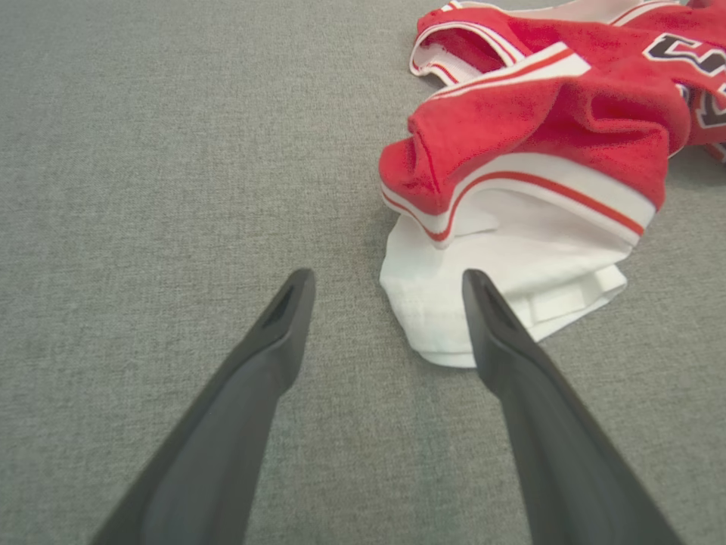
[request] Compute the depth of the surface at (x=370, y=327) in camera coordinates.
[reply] 14.8 cm.
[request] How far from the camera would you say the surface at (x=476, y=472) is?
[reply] Maybe 13.1 cm.
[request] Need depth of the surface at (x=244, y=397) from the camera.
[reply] Depth: 6.8 cm.
